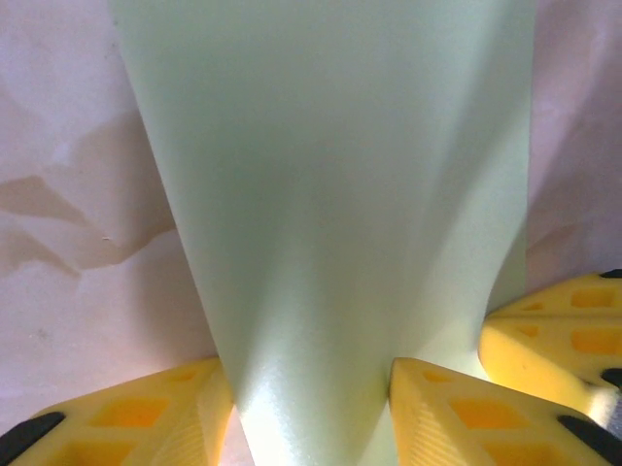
From where the picture was taken, point [283, 94] is about 7.4 cm away.
Point [283, 94] lies at a distance from the mottled bench near [68, 243] of about 5.0 cm.
The distance between the lens and the mottled bench near [68, 243] is 7.3 cm.
Point [122, 205] and point [358, 78] are 5.3 cm apart.
The distance separating point [286, 287] and point [353, 130] is roughly 3.7 cm.
Straight-line distance, point [304, 317] to point [124, 257]: 4.2 cm.
The distance from the camera to point [304, 317] is 9.0 cm.
From the lens, point [124, 257] is about 7.7 cm away.
